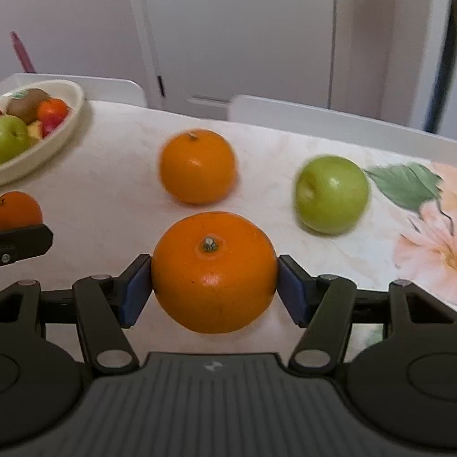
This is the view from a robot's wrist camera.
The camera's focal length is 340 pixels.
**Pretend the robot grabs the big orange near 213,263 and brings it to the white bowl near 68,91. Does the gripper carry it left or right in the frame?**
left

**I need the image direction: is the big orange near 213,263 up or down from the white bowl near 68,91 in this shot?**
down

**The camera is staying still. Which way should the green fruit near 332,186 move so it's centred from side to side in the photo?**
left

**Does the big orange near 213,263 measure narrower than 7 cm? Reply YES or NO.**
YES

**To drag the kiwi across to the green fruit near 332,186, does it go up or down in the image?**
down

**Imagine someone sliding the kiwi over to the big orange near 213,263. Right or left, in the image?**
right

